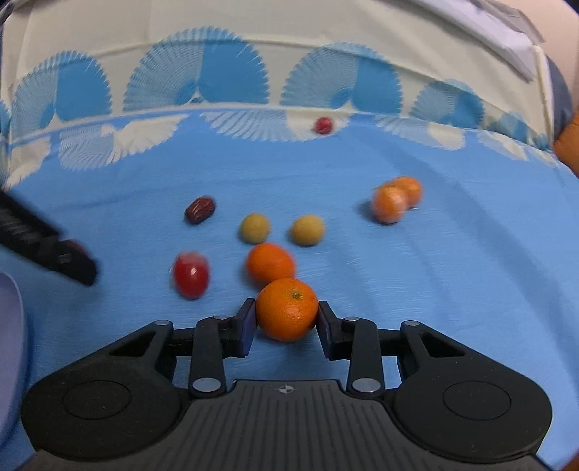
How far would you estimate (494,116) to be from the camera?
0.545m

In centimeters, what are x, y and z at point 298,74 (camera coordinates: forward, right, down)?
(44.2, 1.9, -31.8)

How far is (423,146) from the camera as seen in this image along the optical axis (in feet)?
1.360

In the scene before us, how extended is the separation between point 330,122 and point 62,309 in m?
0.424

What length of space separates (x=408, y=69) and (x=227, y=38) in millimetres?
384

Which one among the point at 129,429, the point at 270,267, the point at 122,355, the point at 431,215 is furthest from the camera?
the point at 431,215

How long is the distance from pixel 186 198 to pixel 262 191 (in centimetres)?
8.1

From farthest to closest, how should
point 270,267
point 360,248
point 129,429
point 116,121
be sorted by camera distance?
point 116,121 → point 360,248 → point 270,267 → point 129,429

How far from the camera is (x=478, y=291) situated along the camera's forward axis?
19.2 cm

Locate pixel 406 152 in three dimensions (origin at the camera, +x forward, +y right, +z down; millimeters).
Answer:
(378, 185, -141)

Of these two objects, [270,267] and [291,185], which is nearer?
[270,267]

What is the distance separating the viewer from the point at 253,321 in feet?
0.409

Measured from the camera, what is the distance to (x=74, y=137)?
1.209 feet

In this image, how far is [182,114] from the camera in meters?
0.422

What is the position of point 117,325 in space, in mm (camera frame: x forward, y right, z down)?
(159, -122, 59)

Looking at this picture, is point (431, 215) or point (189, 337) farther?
point (431, 215)

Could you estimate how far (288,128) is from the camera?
0.412 meters

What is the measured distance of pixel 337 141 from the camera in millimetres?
388

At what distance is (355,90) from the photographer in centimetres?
47.7

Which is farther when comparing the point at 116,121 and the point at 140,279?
the point at 116,121

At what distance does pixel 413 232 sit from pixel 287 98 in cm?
36.5

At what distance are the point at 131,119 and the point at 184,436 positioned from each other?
52.4 cm

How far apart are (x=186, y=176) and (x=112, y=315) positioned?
7.45 inches
